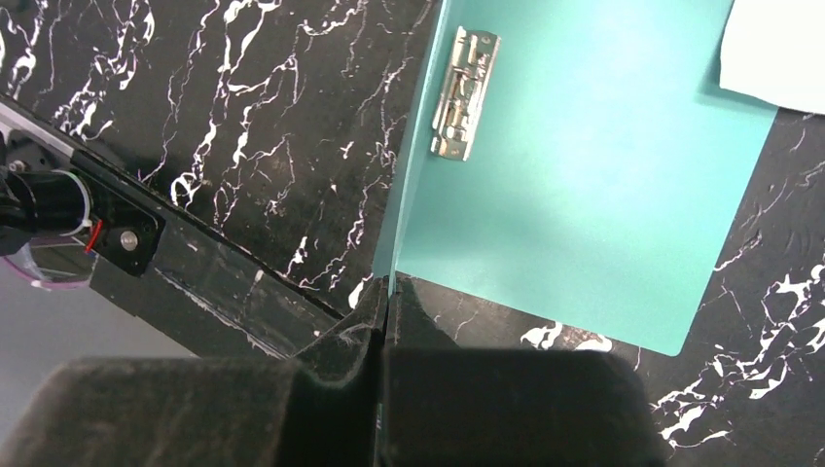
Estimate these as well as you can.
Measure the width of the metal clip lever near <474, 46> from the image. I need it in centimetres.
About 3.2 centimetres.
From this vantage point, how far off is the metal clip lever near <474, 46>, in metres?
About 0.323 metres from the camera.
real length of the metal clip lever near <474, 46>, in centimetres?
That's around 9.9 centimetres.
